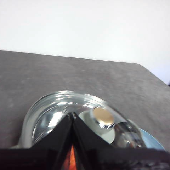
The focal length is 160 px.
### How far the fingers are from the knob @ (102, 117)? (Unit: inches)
5.3 inches

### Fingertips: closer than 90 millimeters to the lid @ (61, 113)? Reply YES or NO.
NO

